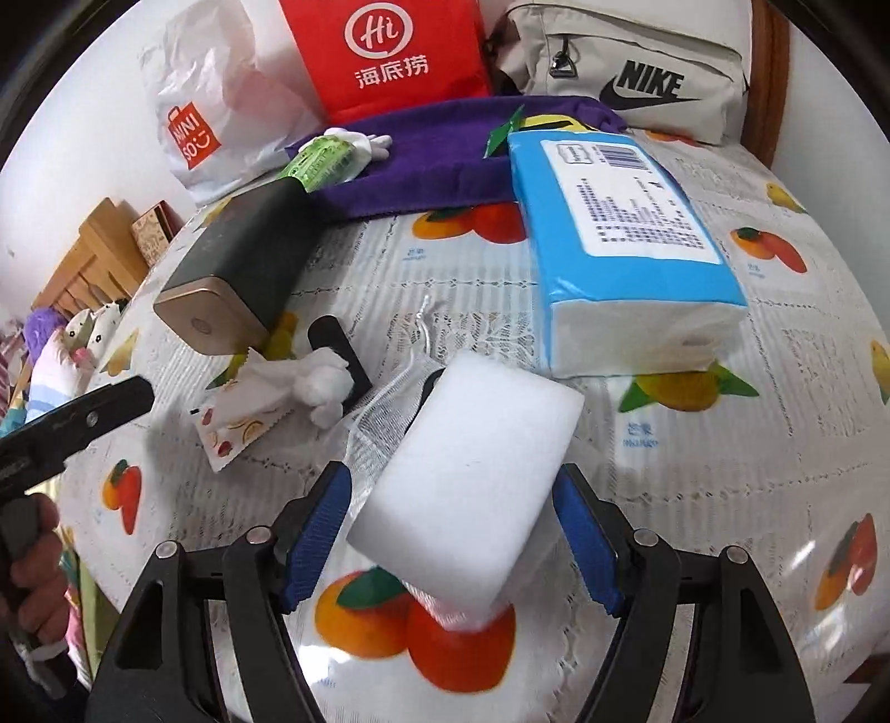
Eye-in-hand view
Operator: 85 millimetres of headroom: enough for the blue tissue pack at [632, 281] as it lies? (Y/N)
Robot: Y
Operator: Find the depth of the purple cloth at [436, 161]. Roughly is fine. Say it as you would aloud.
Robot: two hundred eighty millimetres
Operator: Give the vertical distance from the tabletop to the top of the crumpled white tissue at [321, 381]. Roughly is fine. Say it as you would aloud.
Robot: twenty-six millimetres
